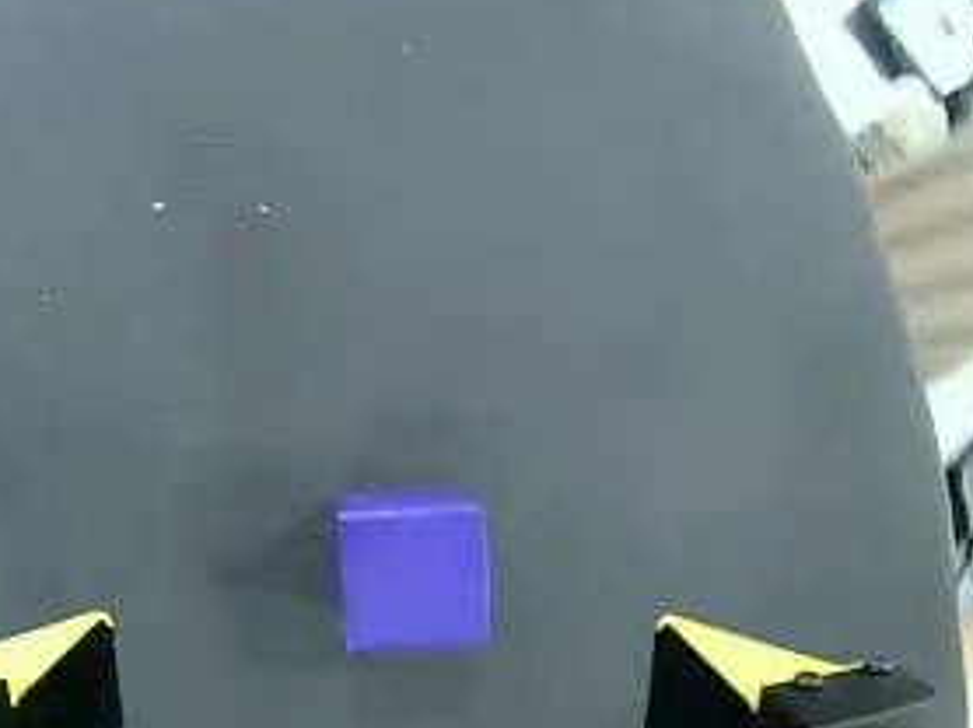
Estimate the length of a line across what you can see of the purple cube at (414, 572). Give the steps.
True size ≈ 3.1 cm
Endpoints: (337, 572), (491, 572)
Size in the image = 491 - 337 = 154 px
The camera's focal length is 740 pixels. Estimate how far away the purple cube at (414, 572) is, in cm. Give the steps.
Distance from the camera = focal length · true size / size in the image = 740 · 3.1 / 154 = 14.9 cm
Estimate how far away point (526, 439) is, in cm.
17.6
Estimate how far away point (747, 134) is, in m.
0.185
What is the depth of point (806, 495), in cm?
17.9
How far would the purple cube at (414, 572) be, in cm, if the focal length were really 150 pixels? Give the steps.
Distance from the camera = focal length · true size / size in the image = 150 · 3.1 / 154 = 3.0 cm
